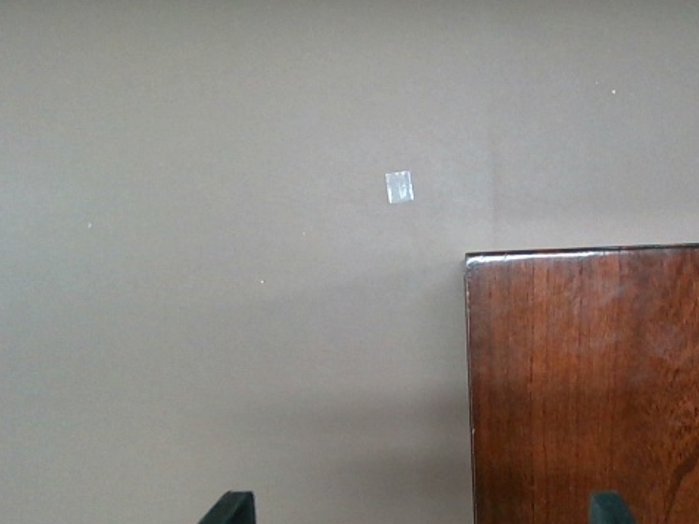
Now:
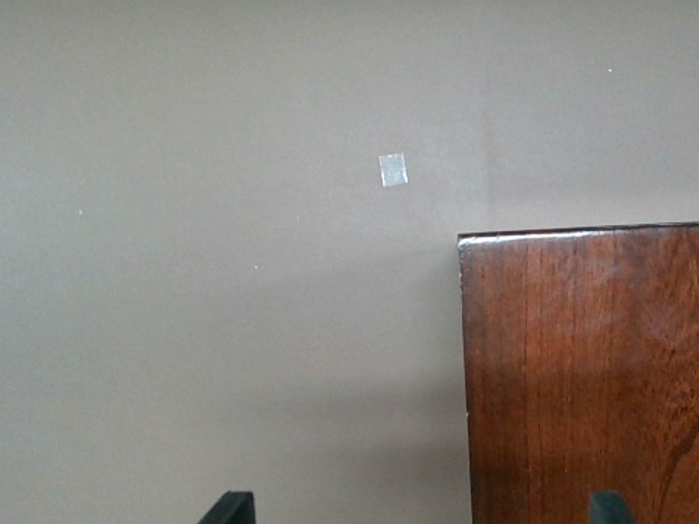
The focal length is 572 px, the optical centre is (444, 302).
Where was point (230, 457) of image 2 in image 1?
[233, 470]
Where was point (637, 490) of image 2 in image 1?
[641, 508]
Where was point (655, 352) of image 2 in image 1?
[659, 371]
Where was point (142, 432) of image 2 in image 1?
[145, 444]
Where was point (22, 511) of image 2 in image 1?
[23, 523]
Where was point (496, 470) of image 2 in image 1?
[501, 487]
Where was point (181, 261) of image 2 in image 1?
[188, 274]
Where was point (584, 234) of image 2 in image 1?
[590, 254]
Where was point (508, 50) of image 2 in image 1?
[514, 71]
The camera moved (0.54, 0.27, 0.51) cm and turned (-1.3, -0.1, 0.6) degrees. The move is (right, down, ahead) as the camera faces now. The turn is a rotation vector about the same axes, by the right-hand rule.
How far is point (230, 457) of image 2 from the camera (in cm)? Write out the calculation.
In image 1: (233, 470)
Lens distortion: small
Without the rotation = (233, 470) rotated by (1.3, 0.1, -0.6) degrees = (237, 458)
Disparity in x = 237 - 230 = 7 px, too small to triangulate
Depth by eye: about 58.4 cm
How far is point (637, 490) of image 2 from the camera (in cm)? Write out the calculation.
In image 1: (641, 508)
Lens distortion: small
Without the rotation = (641, 508) rotated by (1.3, 0.1, -0.6) degrees = (643, 492)
Disparity in x = 643 - 637 = 6 px, too small to triangulate
Depth by eye: about 36.5 cm
